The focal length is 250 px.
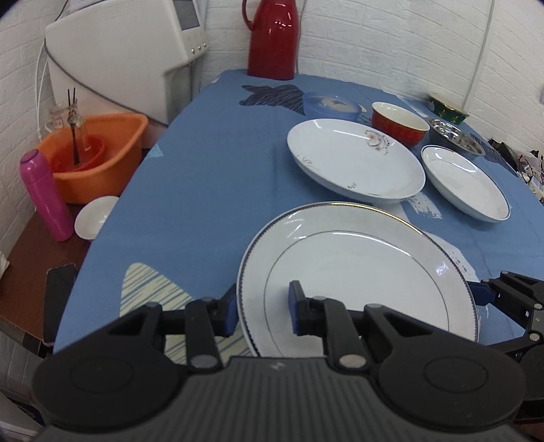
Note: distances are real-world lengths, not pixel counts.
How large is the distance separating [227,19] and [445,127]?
67.2 centimetres

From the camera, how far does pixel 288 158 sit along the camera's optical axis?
31.7 cm

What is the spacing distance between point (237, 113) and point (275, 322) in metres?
0.372

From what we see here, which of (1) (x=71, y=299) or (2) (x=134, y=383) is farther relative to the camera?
(1) (x=71, y=299)

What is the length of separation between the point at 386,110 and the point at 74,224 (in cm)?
62.0

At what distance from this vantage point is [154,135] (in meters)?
0.606

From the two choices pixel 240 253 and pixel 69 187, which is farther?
pixel 69 187

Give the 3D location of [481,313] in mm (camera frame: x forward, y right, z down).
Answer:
(178, 197, 86)

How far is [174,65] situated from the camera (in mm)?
470

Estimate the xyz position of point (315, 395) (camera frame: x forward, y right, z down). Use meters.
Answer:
(0.047, 0.008, 0.038)

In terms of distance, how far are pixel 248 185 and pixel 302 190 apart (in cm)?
5.9

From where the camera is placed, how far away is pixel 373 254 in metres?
0.197

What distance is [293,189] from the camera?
0.274 meters

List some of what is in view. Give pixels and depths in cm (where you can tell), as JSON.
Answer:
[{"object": "counter", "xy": [204, 177], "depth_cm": 27.2}, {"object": "blue bowl", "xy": [332, 107]}, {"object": "steel bowl", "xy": [456, 136], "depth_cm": 42.7}, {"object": "blue-rimmed plate", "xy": [466, 184], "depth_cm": 33.8}, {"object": "large gold-rimmed plate", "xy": [357, 272], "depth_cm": 18.7}, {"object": "floral deep plate", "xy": [355, 160], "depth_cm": 33.0}]

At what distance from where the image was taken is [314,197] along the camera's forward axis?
269 millimetres

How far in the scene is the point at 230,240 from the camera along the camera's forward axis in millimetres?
216

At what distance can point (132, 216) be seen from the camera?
220 millimetres

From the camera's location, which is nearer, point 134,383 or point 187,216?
point 134,383
